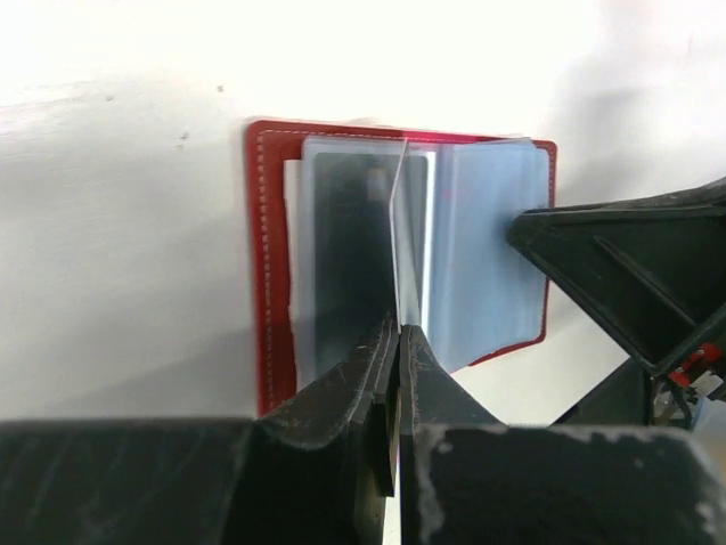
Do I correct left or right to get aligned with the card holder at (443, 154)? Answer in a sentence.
Horizontally, the card holder at (443, 154) is offset from the gripper to the right.

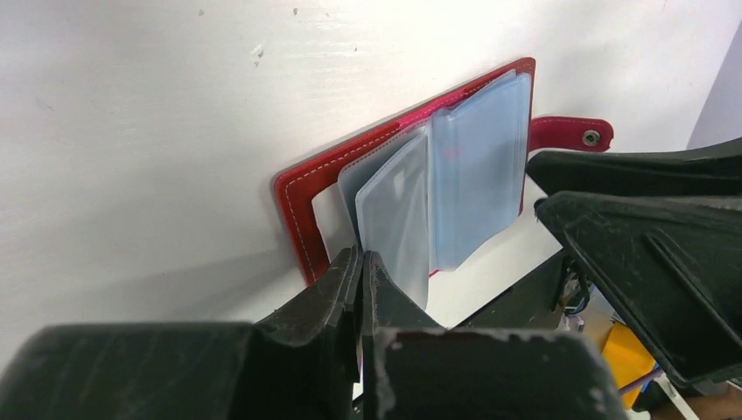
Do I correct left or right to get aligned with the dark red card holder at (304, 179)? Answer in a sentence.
Horizontally, the dark red card holder at (304, 179) is offset from the gripper to the left.

